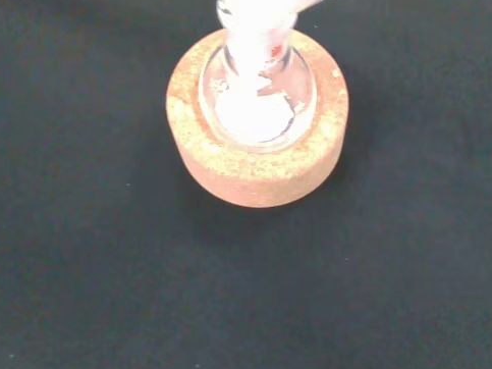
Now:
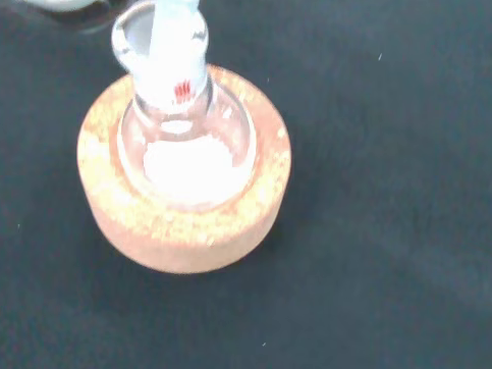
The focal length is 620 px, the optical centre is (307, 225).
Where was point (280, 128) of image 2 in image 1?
[335, 69]
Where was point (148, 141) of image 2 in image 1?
[225, 96]
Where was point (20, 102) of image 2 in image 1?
[109, 80]
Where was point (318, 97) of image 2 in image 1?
[364, 35]
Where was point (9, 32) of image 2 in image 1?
[88, 19]
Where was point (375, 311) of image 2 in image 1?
[439, 220]
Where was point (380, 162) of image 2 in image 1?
[428, 87]
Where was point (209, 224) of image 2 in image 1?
[286, 161]
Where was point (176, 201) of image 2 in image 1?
[255, 145]
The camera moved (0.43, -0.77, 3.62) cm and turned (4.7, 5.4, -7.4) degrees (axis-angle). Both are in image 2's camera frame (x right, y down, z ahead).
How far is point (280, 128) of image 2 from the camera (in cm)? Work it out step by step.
Same point in image 1: (335, 69)
Lens distortion: small
Corrected for the turn = (335, 69) rotated by (-4.7, -5.4, 7.4) degrees = (293, 123)
Disparity in x = 293 − 280 = 13 px
Pixels from centre = 293 − 307 = -14 px
Depth = (focal length × move right − pixels from centre × move ahead) ÷ disparity = (620 × 0.43 − (-14) × 3.62) ÷ 13 = (266.6 − (-50.68)) ÷ 13 = 317.28 ÷ 13 = 24.4 cm
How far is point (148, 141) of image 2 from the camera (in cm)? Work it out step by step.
Same point in image 1: (225, 96)
Lens distortion: small
Corrected for the turn = (225, 96) rotated by (-4.7, -5.4, 7.4) degrees = (181, 133)
Disparity in x = 181 − 148 = 33 px
Pixels from centre = 181 − 307 = -126 px
Depth = (focal length × move right − pixels from centre × move ahead) ÷ disparity = (620 × 0.43 − (-126) × 3.62) ÷ 33 = (266.6 − (-456.12)) ÷ 33 = 722.72 ÷ 33 = 21.9 cm
